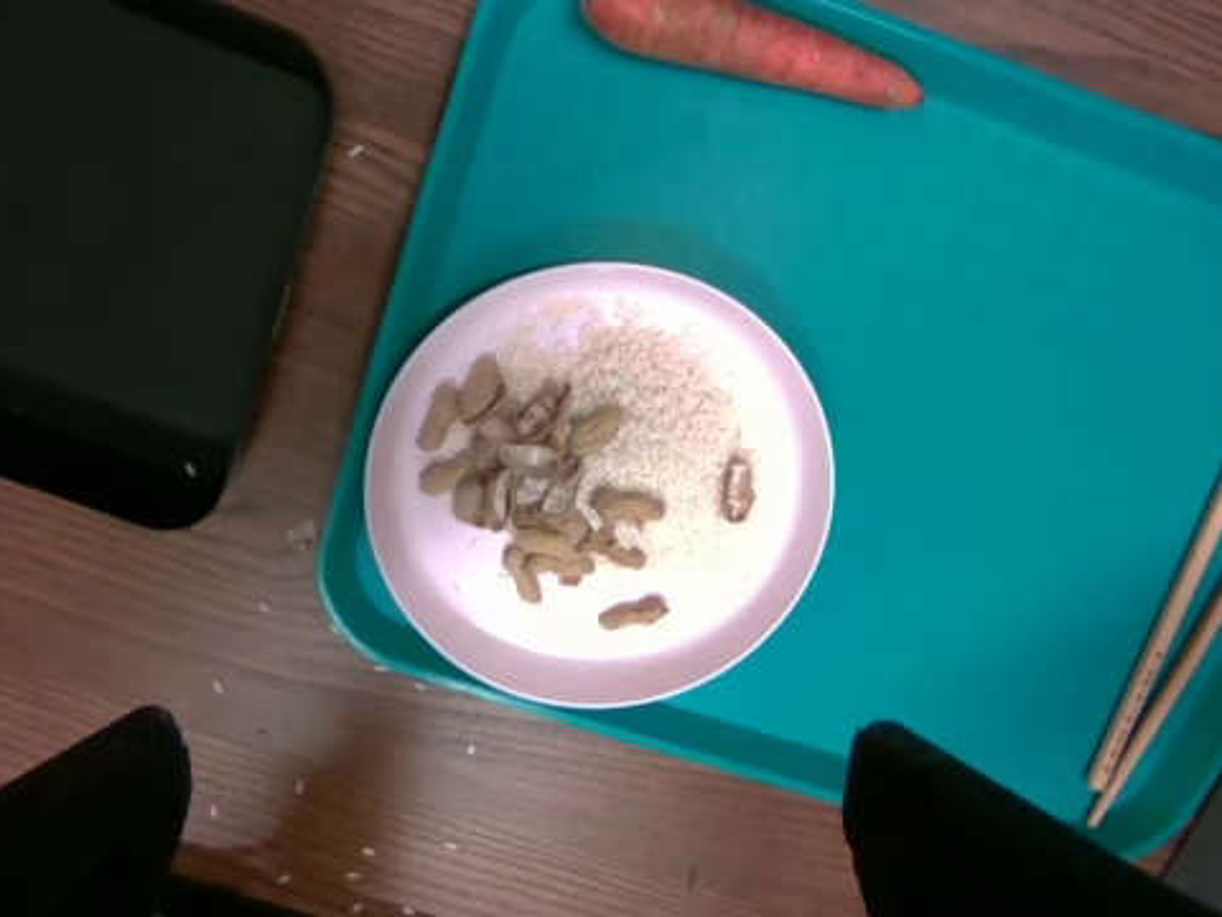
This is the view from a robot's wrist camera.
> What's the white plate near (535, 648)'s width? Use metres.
Around 0.187 m, I'd say.
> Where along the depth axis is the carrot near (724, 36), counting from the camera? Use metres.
That's 0.280 m.
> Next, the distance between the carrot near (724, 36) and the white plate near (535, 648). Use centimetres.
I'd say 25.0 cm.
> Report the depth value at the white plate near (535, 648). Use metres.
About 0.364 m.
